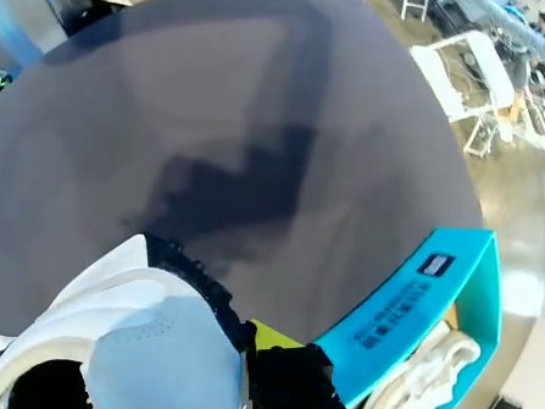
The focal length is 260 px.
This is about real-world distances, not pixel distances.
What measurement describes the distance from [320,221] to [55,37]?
55.4cm

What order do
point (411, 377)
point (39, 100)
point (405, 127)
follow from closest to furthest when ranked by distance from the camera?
point (39, 100) → point (411, 377) → point (405, 127)

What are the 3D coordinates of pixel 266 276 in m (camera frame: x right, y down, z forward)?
(-0.007, 0.096, 0.336)

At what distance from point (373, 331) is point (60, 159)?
1.620 ft

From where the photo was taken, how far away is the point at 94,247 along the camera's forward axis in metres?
0.271

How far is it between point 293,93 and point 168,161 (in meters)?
0.211

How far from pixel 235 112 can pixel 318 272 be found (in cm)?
25.3

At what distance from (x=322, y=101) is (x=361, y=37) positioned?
0.736ft

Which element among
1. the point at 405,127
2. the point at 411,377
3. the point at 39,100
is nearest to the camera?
the point at 39,100

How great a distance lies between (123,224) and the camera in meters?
0.286

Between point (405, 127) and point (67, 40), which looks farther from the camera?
point (405, 127)

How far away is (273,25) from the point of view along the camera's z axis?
0.376m

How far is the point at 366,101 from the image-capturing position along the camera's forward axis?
413mm

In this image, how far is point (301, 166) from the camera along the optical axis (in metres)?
0.363

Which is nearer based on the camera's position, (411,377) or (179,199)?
(179,199)

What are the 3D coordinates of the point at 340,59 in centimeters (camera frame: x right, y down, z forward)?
(13.3, -26.4, 40.8)

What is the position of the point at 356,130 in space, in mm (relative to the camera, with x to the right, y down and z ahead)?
(141, -123, 399)

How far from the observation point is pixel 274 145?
0.354 metres

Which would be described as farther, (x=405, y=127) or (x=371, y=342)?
(x=405, y=127)

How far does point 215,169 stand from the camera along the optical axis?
327mm

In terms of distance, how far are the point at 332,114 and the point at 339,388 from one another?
38.4cm

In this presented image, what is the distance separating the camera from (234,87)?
34.4cm

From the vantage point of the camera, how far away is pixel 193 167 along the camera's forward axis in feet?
1.045
